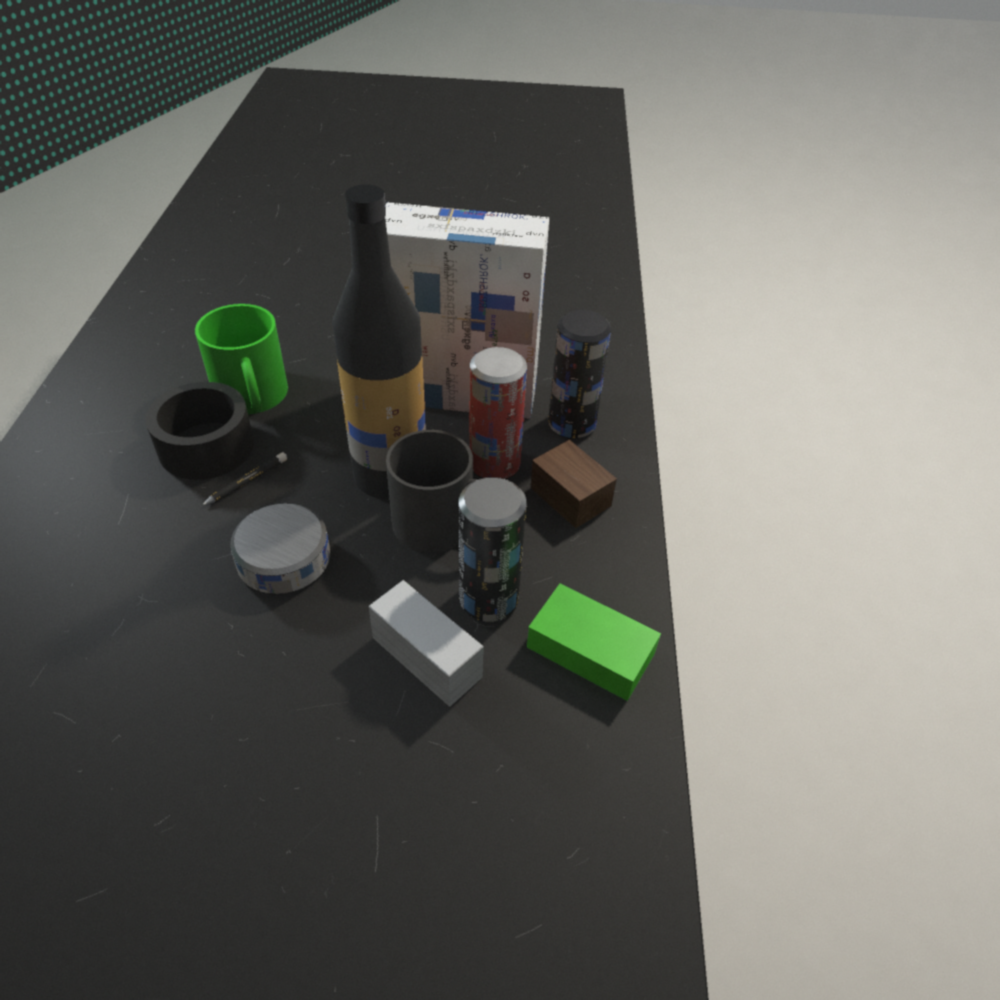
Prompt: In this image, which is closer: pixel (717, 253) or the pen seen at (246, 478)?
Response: The pen seen at (246, 478), it seems.

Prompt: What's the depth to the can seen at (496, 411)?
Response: I'd estimate 77.6 cm.

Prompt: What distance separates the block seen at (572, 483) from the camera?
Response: The block seen at (572, 483) sits about 79.4 cm away.

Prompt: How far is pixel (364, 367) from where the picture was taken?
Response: I'd say 70.8 cm.

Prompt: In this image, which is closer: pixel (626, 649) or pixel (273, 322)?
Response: Pixel (626, 649) is closest.

